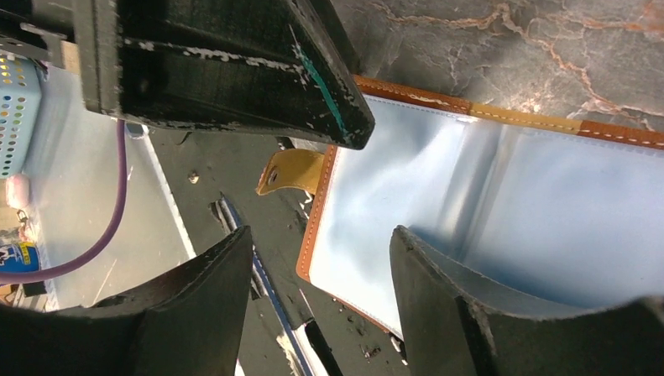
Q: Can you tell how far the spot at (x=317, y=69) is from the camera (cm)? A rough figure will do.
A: It's roughly 11 centimeters from the lens.
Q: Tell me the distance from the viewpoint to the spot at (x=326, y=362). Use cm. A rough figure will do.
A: It's roughly 19 centimeters from the lens.
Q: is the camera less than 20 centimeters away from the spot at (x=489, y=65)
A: Yep.
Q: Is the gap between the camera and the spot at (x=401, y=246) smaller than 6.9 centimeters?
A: Nope.
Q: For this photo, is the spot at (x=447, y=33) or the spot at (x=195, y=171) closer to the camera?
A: I'd say the spot at (x=447, y=33).
